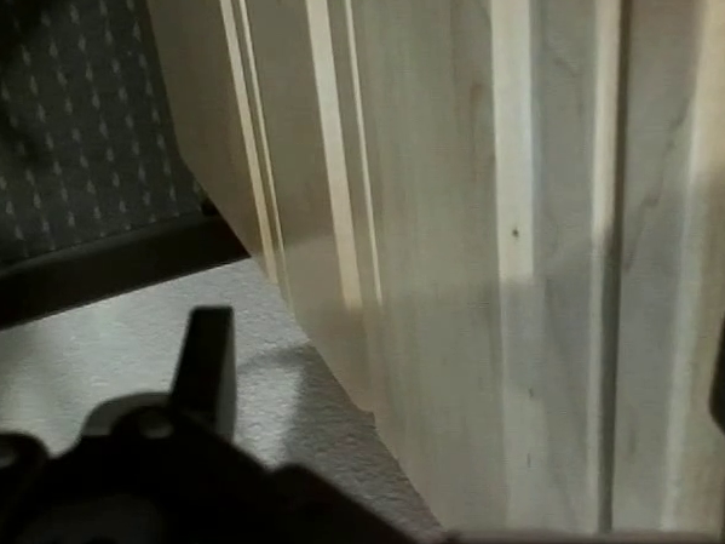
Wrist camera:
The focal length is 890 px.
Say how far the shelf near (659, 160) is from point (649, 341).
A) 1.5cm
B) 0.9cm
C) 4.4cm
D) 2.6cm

C

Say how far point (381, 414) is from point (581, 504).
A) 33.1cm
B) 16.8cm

B

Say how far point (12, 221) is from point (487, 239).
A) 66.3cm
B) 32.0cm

A

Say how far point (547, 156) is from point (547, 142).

0.4cm

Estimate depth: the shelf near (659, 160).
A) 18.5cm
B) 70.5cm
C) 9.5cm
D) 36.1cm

A

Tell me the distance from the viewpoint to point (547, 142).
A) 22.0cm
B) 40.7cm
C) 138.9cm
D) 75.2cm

A

